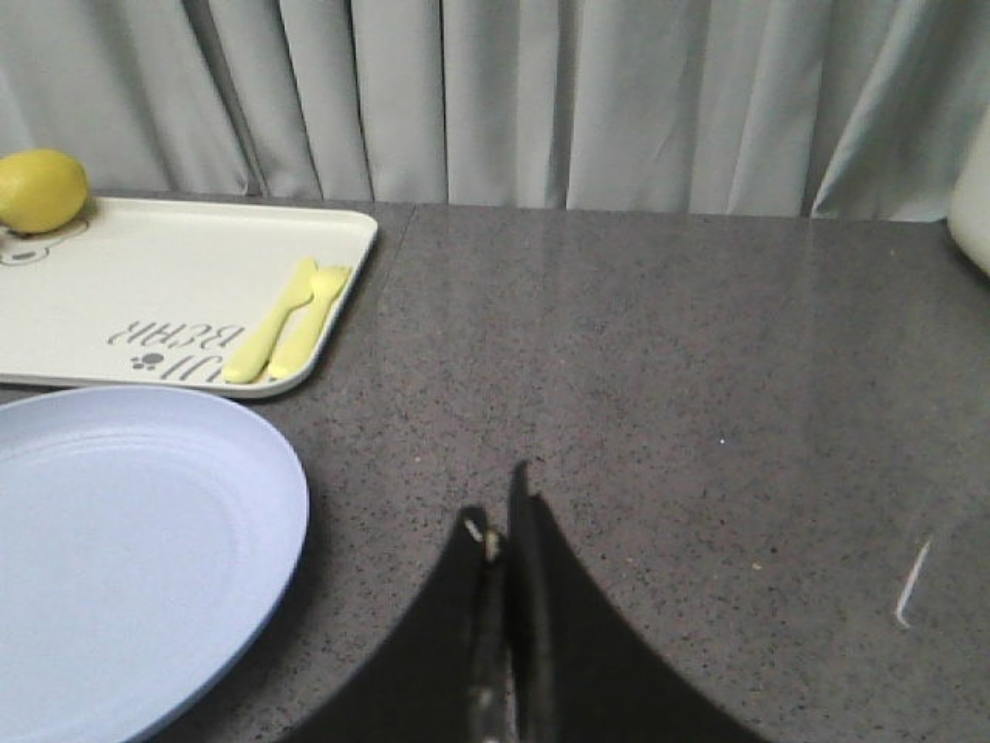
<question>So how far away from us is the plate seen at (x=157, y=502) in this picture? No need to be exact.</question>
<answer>approx. 385 millimetres</answer>
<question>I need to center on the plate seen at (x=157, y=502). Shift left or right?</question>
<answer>left</answer>
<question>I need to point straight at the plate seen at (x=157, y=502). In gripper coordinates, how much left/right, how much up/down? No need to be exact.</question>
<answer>left by 172 millimetres, down by 134 millimetres</answer>
